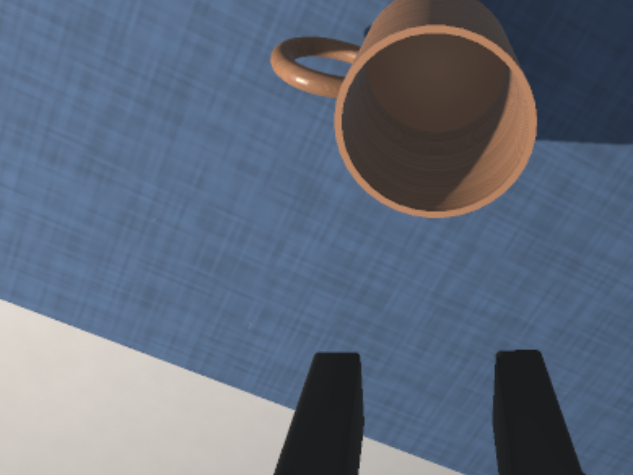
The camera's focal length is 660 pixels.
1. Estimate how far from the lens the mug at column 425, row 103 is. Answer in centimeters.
36.3
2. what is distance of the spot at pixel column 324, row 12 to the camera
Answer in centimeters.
35.3
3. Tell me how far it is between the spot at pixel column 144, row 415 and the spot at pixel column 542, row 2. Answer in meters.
1.376
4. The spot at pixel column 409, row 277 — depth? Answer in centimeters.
42.4
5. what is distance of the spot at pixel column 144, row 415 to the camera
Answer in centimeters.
152.1
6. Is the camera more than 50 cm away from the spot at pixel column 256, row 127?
no
